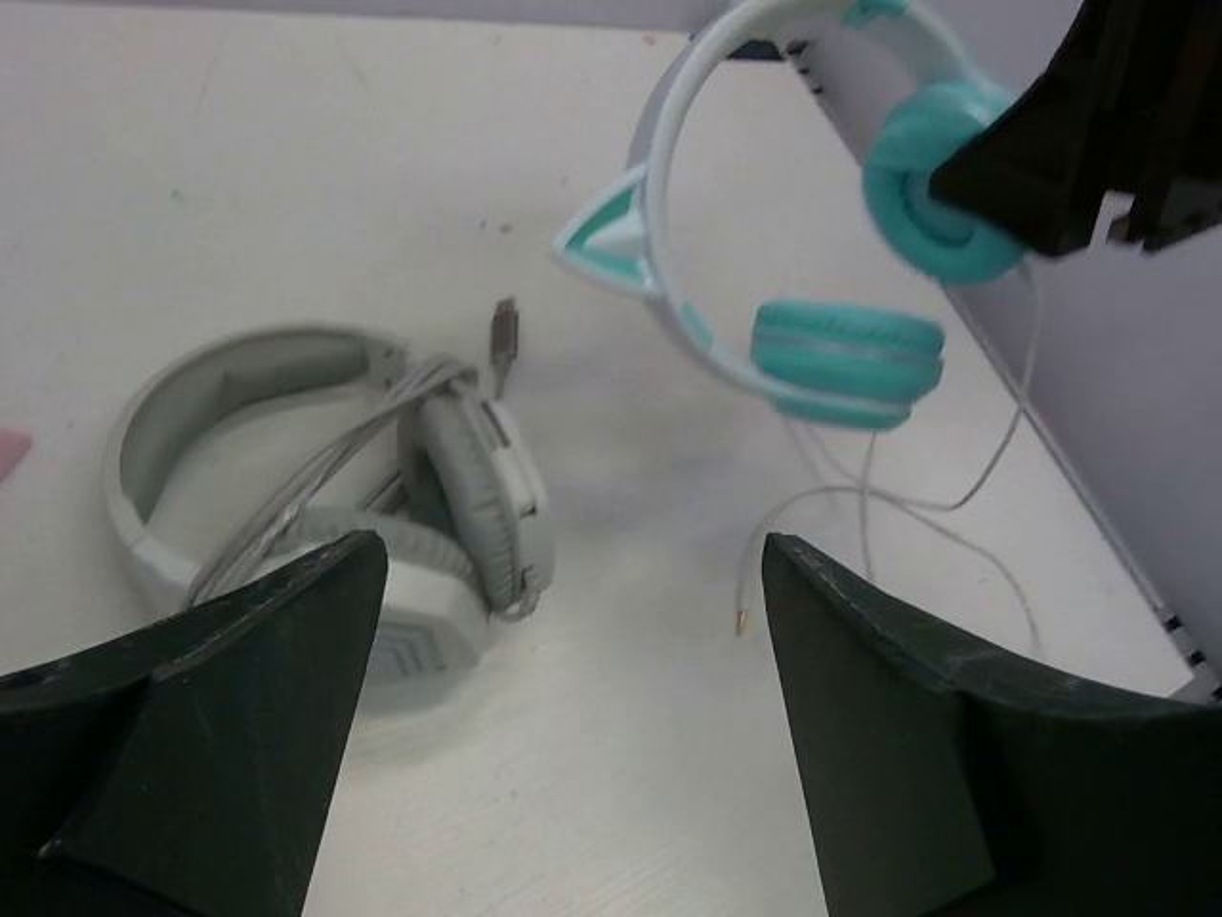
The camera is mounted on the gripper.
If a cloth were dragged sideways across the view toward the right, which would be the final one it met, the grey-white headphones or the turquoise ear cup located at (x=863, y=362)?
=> The turquoise ear cup
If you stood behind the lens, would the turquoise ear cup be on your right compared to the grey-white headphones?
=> Yes
